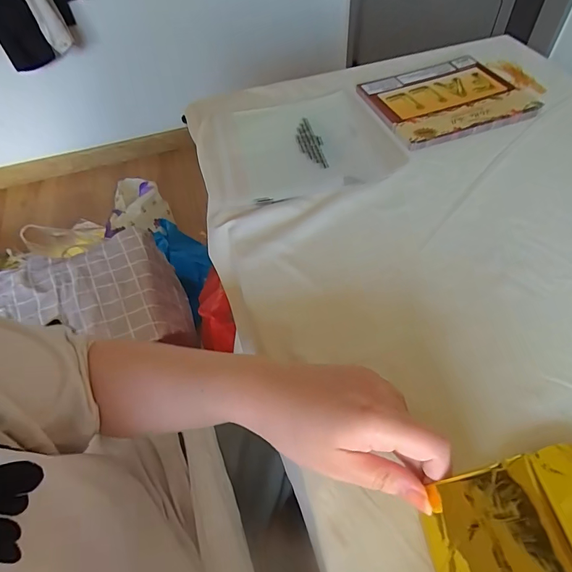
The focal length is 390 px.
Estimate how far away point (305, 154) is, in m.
0.516
